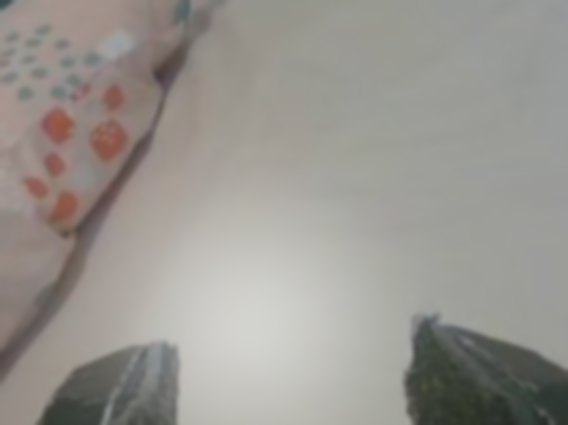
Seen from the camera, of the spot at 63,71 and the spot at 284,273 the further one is the spot at 63,71.
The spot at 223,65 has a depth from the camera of 0.831 metres.
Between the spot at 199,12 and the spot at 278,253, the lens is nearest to the spot at 278,253.
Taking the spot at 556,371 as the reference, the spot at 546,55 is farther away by 0.485 metres.
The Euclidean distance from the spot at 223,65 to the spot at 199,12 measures 0.165 metres.
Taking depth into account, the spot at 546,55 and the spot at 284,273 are 0.228 metres apart.
